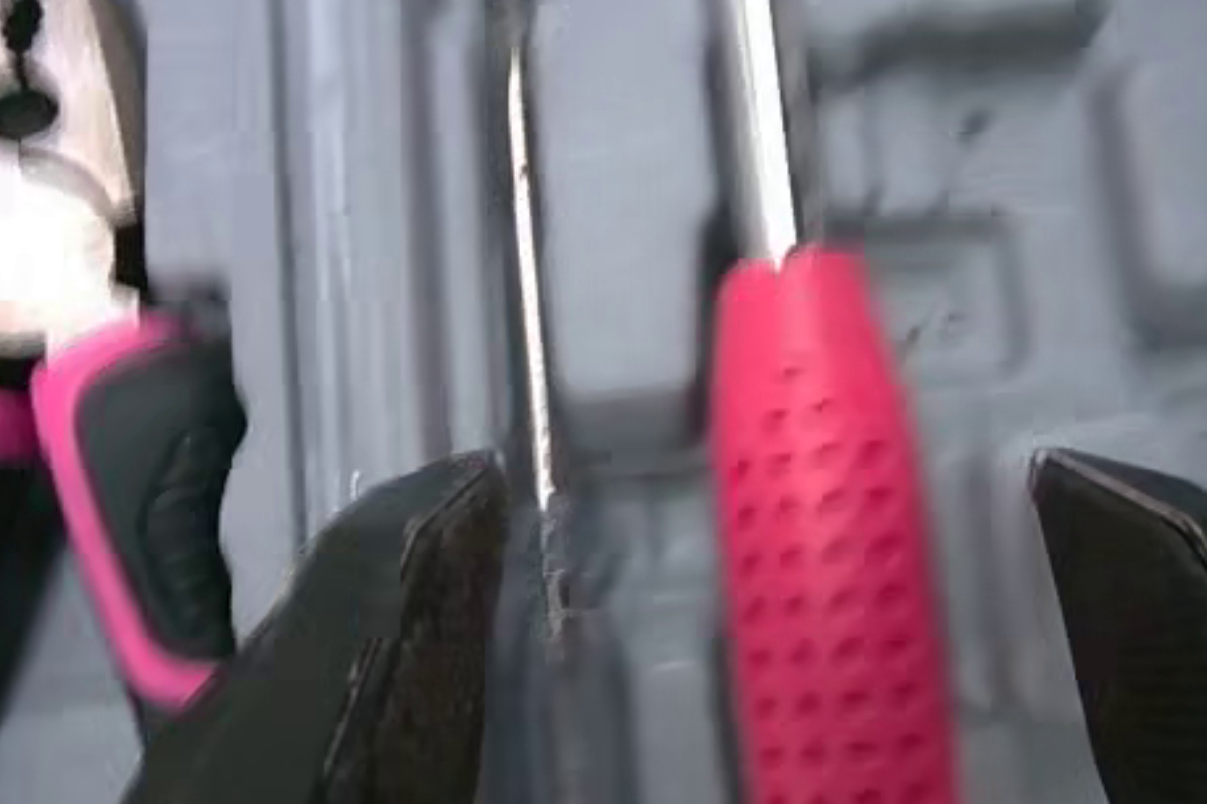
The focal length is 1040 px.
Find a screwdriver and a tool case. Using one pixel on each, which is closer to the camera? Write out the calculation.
Screwdriver: at (839, 684), depth ~ 8.9 cm
Tool case: at (1134, 156), depth ~ 11.7 cm
Compare the depths: 8.9 < 11.7
Closer to the camera: screwdriver
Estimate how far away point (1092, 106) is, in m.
0.117
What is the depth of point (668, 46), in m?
0.111
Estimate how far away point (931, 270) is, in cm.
11.7
